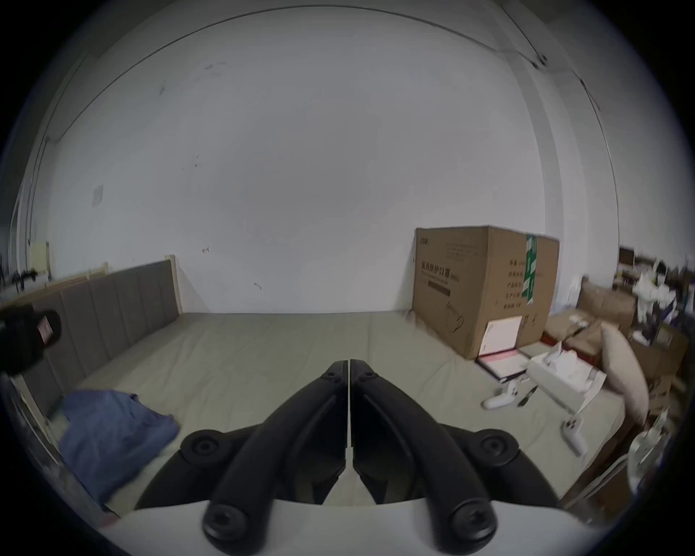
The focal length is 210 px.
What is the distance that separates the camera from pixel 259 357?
2.209ft

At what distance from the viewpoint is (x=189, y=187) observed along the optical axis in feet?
3.071

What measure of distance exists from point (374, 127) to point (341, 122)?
196 mm

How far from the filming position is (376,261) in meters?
1.159

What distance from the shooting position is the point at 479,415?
0.388 m

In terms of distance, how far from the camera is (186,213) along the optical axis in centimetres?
96.5

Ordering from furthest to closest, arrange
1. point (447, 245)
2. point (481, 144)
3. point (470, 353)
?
point (481, 144) → point (447, 245) → point (470, 353)

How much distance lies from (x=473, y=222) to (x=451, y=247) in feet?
1.877

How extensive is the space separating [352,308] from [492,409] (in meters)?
0.897

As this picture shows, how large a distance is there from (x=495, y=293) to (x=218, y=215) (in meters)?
1.386

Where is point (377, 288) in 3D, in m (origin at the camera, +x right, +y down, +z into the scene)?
(0.177, 0.058, 1.189)

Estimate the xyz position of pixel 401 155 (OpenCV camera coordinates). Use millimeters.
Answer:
(322, -723, 1050)

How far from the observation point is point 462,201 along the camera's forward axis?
3.706ft

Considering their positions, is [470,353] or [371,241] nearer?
[470,353]

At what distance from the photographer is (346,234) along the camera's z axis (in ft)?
3.645

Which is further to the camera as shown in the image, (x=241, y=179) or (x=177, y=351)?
(x=241, y=179)

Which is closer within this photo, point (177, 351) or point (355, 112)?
point (177, 351)

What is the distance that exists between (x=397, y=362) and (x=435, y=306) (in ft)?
1.302

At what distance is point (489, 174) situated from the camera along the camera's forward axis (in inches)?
43.54

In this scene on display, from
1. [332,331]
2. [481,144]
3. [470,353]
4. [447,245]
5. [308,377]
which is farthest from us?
[481,144]

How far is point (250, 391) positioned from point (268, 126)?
4.264ft

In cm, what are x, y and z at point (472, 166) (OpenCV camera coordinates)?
(84.2, -75.3, 109.0)

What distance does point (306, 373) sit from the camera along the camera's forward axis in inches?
24.01
